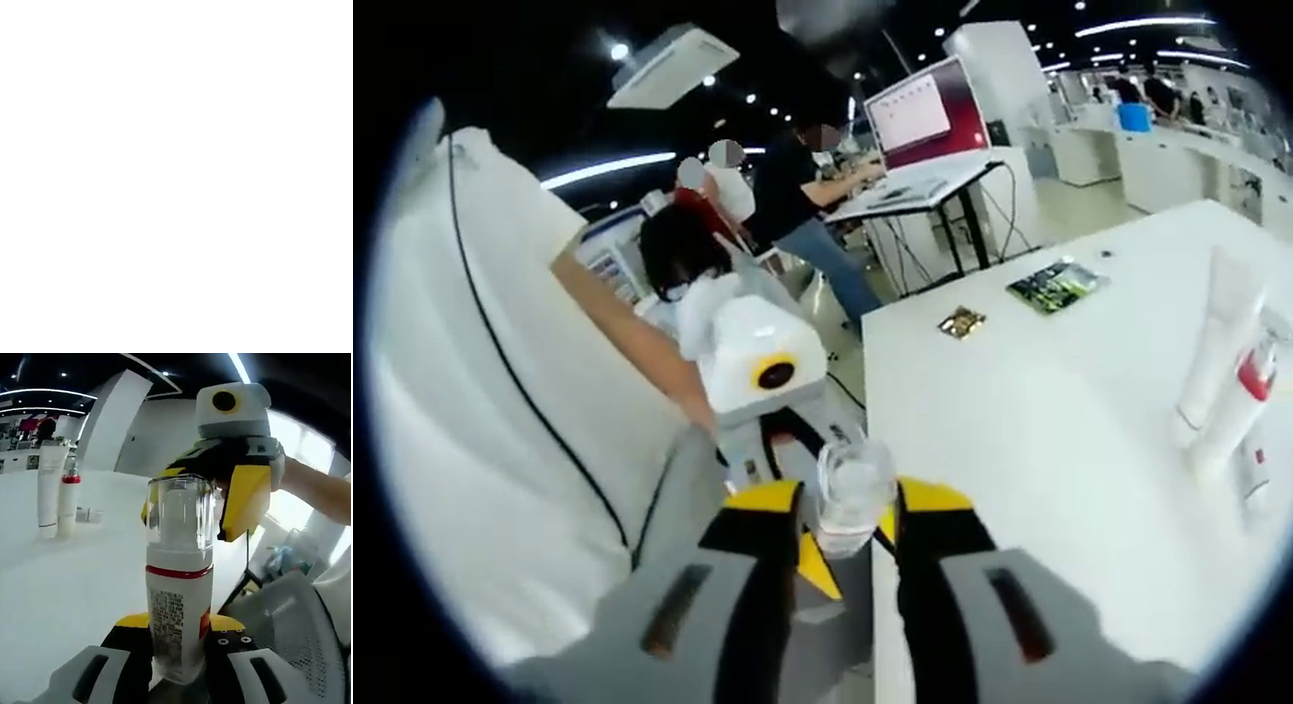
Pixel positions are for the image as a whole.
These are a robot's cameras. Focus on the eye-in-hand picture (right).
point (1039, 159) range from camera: 298 cm
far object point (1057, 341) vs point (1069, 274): Point (1069, 274)
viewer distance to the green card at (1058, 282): 41 cm
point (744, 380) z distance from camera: 15 cm
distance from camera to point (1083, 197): 229 cm
